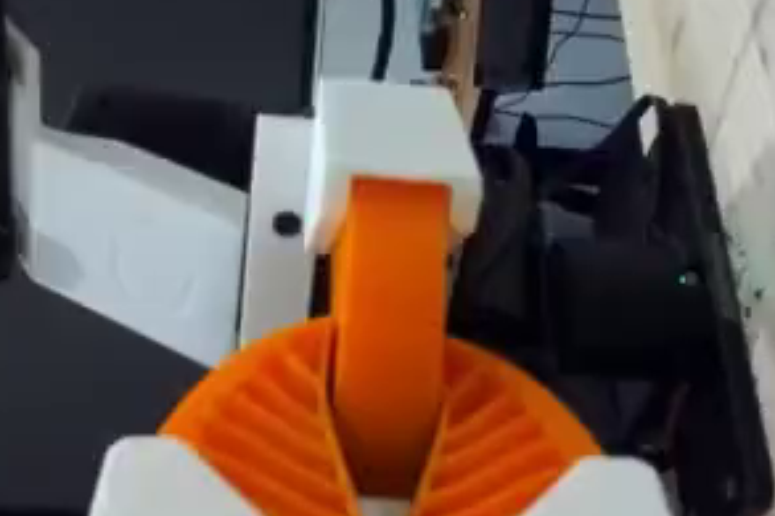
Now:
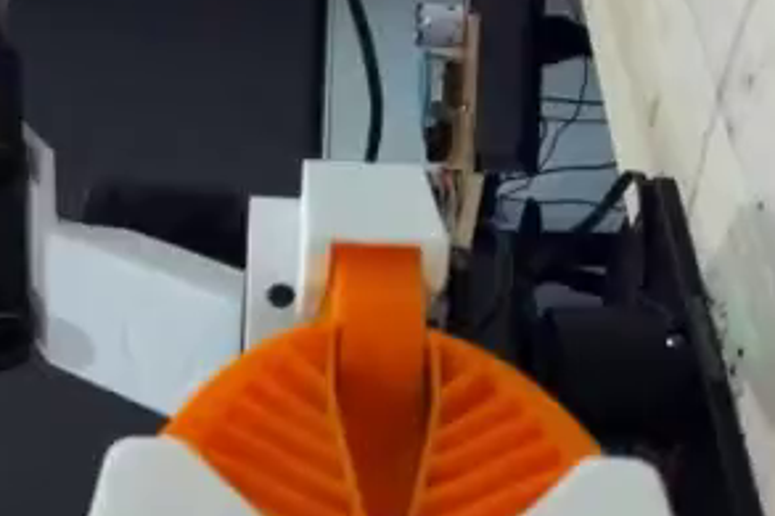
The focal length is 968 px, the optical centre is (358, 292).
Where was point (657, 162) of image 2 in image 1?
[678, 87]
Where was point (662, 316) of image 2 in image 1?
[676, 251]
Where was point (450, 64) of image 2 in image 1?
out of view
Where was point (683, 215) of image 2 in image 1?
[704, 146]
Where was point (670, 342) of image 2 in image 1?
[683, 280]
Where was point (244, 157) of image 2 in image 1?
[235, 52]
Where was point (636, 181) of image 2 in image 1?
[654, 106]
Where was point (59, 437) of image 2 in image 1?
[41, 336]
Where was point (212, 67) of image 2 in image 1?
out of view
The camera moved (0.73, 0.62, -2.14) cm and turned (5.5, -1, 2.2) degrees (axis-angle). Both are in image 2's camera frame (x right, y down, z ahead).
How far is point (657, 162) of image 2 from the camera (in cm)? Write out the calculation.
In image 1: (678, 87)
Lens distortion: small
With the camera's turn undone = (678, 87) rotated by (-5.5, 1, -2.2) degrees = (685, 169)
Parallax in x = 685 - 657 = 28 px
Pixels from centre = 685 - 358 = 327 px
Depth = (focal length * move right - pixels from centre * move ahead) / parallax = (968 * 0.73 - 327 * (-2.14)) / 28 = (706.64 - (-699.78)) / 28 = 1406.42 / 28 = 50.2 cm
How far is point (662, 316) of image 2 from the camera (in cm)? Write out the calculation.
In image 1: (676, 251)
Lens distortion: small
With the camera's turn undone = (676, 251) rotated by (-5.5, 1, -2.2) degrees = (695, 331)
Parallax in x = 695 - 662 = 33 px
Pixels from centre = 695 - 358 = 337 px
Depth = (focal length * move right - pixels from centre * move ahead) / parallax = (968 * 0.73 - 337 * (-2.14)) / 33 = (706.64 - (-721.18)) / 33 = 1427.82 / 33 = 43.3 cm
